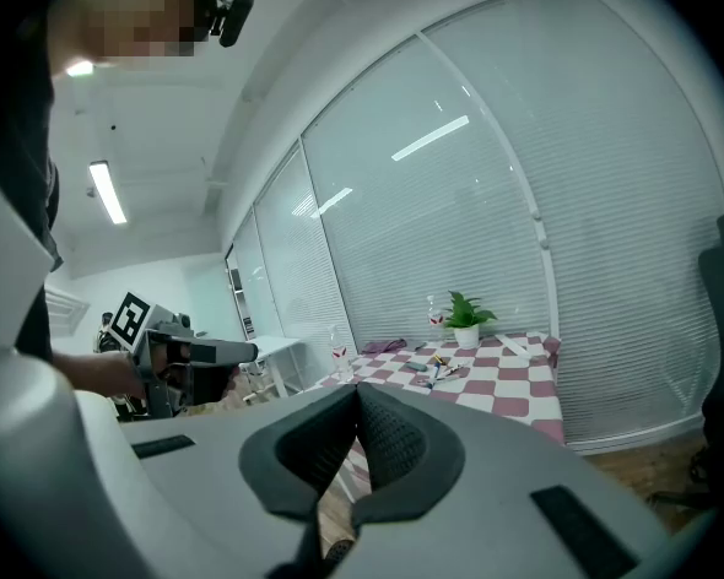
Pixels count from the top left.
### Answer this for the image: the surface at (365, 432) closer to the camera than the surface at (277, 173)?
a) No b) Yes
b

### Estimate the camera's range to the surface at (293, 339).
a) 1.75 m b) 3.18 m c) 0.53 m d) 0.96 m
a

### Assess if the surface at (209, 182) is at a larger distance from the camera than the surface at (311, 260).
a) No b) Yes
b

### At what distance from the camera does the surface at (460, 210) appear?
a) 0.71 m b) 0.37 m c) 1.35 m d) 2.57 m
a

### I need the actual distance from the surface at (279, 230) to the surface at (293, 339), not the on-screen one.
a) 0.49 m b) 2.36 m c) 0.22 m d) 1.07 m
d

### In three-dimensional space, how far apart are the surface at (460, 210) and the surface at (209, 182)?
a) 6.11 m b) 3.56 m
b

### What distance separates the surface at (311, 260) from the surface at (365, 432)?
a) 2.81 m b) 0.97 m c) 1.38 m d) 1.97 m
c

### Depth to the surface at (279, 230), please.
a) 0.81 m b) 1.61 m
b

